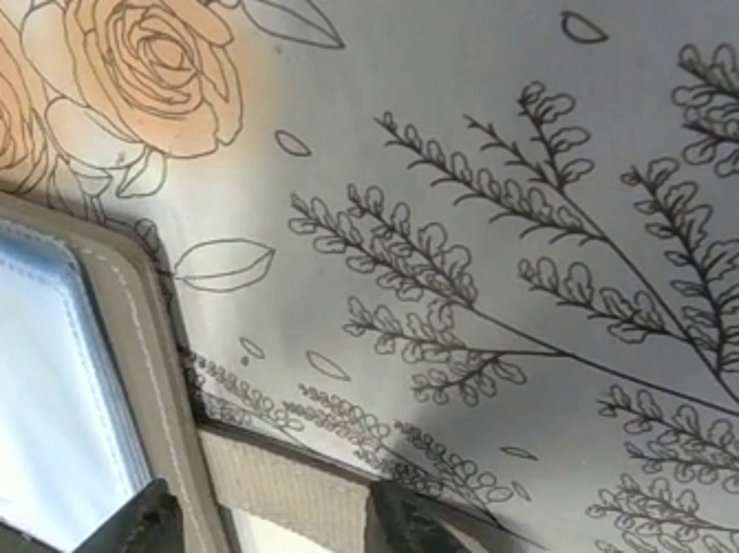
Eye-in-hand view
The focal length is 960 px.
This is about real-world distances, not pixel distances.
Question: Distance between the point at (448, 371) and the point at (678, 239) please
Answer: approximately 38 millimetres

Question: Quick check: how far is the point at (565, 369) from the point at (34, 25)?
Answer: approximately 79 millimetres

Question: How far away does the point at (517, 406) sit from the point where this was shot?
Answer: approximately 123 millimetres

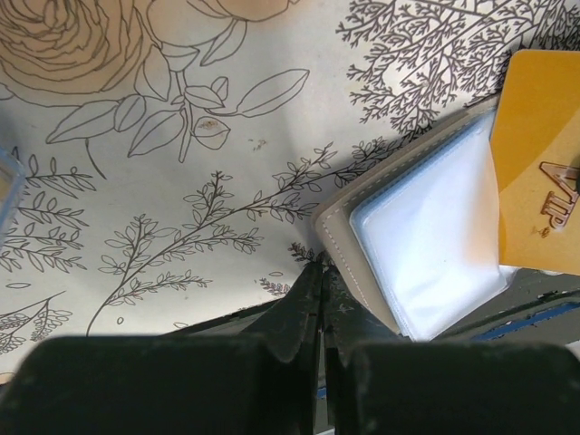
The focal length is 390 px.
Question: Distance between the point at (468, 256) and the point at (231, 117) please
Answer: approximately 102 millimetres

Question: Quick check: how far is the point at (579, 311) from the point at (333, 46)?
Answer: approximately 238 millimetres

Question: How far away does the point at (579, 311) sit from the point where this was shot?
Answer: approximately 226 millimetres

